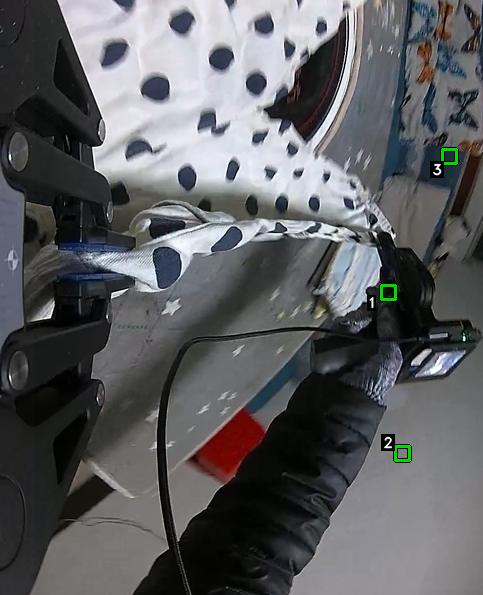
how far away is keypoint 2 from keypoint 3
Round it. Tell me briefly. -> Around 1.7 metres, point to point.
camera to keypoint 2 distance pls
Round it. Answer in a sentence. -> That's 1.9 metres.
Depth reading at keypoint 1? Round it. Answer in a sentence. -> I'd estimate 0.4 metres.
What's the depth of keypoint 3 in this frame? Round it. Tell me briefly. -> Estimated at 1.8 metres.
